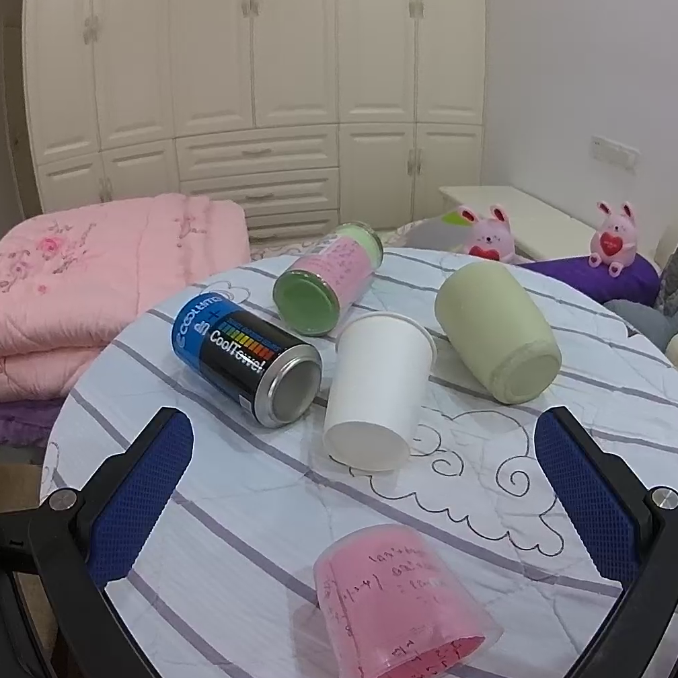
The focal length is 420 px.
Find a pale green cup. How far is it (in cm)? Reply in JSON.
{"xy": [498, 330], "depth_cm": 28.3}
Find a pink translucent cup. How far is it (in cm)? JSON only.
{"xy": [401, 613], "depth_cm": 11.3}
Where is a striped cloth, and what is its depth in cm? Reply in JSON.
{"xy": [606, 407], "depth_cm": 27.6}
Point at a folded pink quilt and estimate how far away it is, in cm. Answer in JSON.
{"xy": [68, 286], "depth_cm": 75.9}
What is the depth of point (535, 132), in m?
1.603
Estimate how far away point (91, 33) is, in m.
1.339
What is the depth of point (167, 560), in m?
0.173
